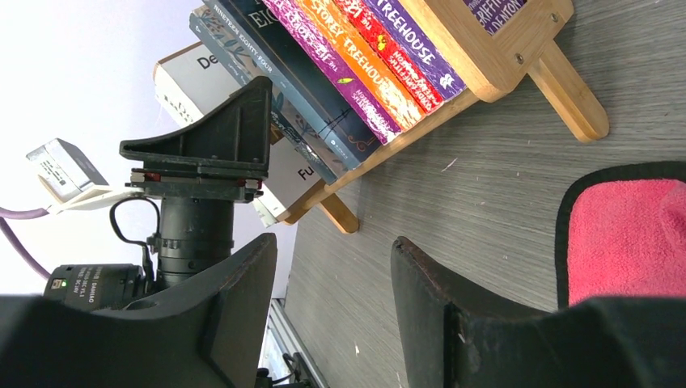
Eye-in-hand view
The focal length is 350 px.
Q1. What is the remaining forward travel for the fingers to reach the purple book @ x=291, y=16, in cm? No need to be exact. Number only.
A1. 17

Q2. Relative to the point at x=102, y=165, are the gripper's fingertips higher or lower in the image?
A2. lower

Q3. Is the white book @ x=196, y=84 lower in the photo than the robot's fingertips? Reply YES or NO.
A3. NO

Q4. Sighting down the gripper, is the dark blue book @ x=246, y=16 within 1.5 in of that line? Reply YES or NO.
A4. NO

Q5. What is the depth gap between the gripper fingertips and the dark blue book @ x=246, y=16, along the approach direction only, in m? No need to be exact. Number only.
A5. 0.25

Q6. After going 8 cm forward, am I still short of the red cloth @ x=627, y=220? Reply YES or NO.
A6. NO

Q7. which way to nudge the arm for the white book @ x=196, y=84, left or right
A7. left

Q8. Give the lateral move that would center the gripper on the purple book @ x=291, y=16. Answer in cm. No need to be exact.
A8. left: 3

